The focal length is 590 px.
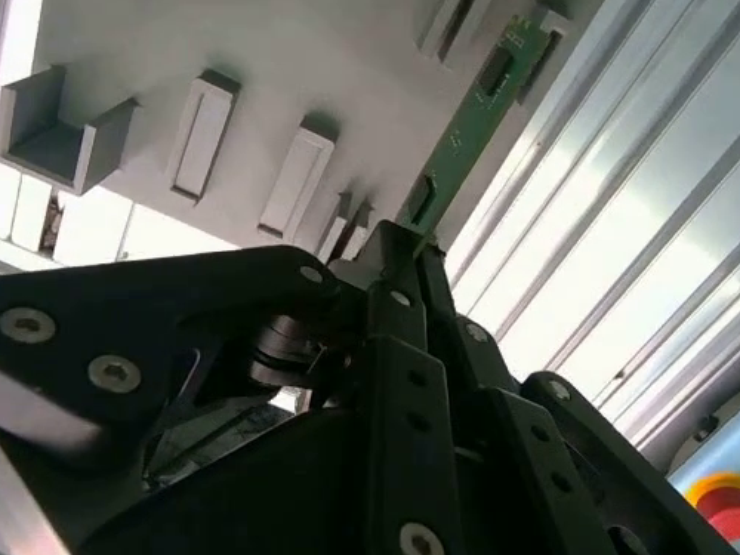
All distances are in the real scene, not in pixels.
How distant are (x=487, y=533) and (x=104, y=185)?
0.263 meters

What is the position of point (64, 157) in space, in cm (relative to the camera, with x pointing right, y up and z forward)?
(-13.4, 5.3, 25.5)

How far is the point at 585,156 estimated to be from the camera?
0.275 meters

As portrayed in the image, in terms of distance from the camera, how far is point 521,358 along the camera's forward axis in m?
0.334

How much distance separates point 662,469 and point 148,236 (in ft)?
1.111

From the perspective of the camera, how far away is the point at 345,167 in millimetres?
272

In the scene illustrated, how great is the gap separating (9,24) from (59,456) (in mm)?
262

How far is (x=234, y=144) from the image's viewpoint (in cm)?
26.9

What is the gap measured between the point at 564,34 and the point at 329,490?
20.5 centimetres

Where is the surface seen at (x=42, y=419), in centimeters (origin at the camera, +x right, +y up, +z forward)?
(-3.7, -1.6, 6.5)

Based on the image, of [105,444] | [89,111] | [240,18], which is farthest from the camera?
[89,111]

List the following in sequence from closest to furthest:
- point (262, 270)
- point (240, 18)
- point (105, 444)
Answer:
point (105, 444)
point (262, 270)
point (240, 18)

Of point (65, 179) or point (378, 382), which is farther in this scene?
point (65, 179)

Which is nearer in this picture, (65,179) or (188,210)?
(65,179)

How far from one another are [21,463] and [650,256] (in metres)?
0.298

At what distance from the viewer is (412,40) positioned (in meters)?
0.244

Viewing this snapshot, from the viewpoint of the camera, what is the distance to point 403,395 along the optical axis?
86 mm

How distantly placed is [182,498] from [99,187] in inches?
10.42

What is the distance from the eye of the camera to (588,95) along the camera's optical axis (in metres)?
0.261

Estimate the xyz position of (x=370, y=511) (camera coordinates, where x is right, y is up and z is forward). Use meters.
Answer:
(0.000, -0.026, 0.064)

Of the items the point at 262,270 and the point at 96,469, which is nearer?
the point at 96,469

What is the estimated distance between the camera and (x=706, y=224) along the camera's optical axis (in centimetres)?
28.8

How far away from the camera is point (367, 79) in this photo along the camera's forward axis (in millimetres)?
252
